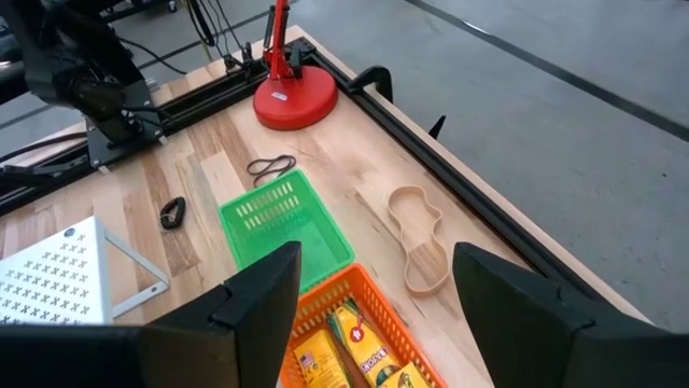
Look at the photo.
Q: Give the sideways direction in the photo in which the green tray at x=278, y=215 must be moved to align with the gripper.
A: right
Q: In the picture, do the jaws of the gripper sit to the left or to the right of the yellow box at x=317, y=354?
A: right
Q: As seen in this image, should the gripper go up or down to move away from the yellow box at x=317, y=354?
A: up
Q: In camera-relative terms, what left/right, up/down and forward/back movement carries the orange tray at x=350, y=283 to the position of the yellow box at x=317, y=354? (Unit: mm) Use signs: + is right and up and forward.
A: -33, -63, -21
Q: Is the orange tray at x=350, y=283 located up or down from the green tray at x=278, y=215, as seen in the picture?
A: down
